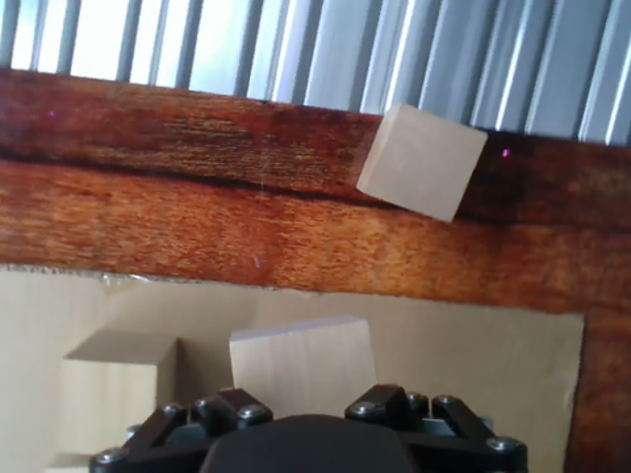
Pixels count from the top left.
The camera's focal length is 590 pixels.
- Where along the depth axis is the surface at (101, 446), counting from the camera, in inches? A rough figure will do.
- approximately 15 inches
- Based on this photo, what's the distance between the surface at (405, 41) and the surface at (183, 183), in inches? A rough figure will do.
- approximately 7 inches
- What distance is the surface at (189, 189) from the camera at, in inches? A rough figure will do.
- approximately 17 inches
